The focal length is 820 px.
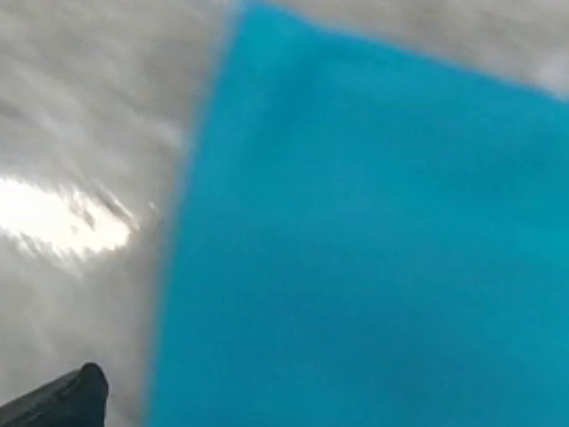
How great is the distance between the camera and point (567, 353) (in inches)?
11.25

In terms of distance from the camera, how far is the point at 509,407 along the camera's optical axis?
0.28 metres

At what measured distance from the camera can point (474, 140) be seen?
28.6cm

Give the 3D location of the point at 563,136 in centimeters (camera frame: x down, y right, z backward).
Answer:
(-2.8, 10.2, -29.2)

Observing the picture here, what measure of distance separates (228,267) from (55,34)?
0.09 m

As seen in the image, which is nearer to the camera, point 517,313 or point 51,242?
point 51,242

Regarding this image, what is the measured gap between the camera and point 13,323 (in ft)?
0.84

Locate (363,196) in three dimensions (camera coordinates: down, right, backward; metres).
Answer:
(-0.005, 0.027, -0.278)

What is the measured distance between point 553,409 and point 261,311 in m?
0.11

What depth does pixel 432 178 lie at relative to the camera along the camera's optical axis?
282 millimetres

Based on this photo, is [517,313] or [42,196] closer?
[42,196]

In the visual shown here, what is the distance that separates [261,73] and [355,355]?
9.8 centimetres

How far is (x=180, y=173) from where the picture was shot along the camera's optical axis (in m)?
0.27

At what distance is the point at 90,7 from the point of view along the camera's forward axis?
268 millimetres

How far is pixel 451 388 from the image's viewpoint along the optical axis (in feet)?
0.91

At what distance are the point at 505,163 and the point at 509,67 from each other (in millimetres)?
34

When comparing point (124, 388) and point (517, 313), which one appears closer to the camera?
point (124, 388)

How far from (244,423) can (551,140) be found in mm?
148

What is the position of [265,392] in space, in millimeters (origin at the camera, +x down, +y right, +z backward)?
(59, -6, -268)

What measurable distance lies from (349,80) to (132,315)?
10.6 centimetres

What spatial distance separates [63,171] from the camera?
0.864ft
